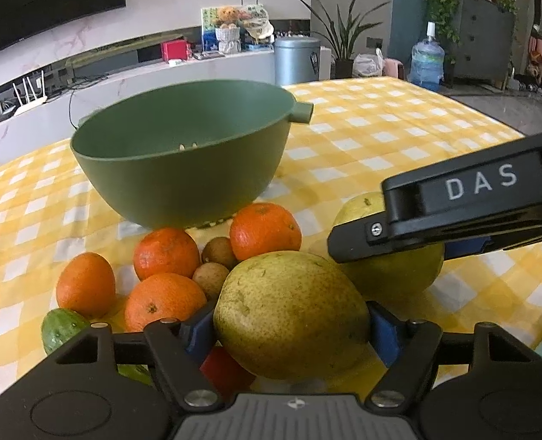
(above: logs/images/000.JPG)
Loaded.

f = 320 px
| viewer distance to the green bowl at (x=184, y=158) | 18.1 cm |
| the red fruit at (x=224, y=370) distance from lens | 13.4 cm |
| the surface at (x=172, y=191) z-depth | 19.8 cm |
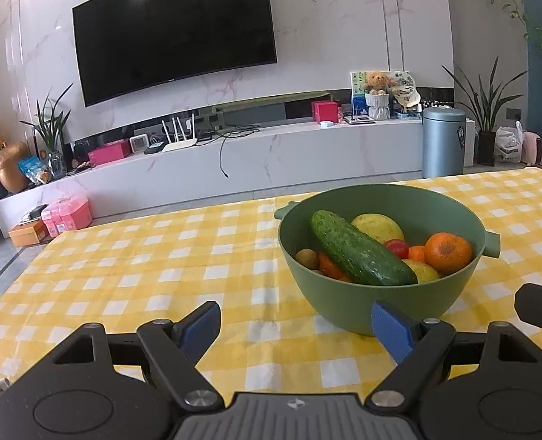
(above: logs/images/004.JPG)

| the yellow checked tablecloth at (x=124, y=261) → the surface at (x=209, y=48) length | 154.4 cm |
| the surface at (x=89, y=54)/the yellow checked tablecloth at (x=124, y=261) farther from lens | the surface at (x=89, y=54) |
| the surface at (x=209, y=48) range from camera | 159.1 cm |
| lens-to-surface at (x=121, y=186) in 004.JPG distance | 173.4 cm |
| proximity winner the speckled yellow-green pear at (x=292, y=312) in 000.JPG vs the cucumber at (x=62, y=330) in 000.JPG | the speckled yellow-green pear |
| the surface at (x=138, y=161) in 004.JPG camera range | 168.0 cm |
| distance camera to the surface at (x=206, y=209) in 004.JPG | 57.9 cm |
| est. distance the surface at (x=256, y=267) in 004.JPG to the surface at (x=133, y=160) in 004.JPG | 155.7 cm |
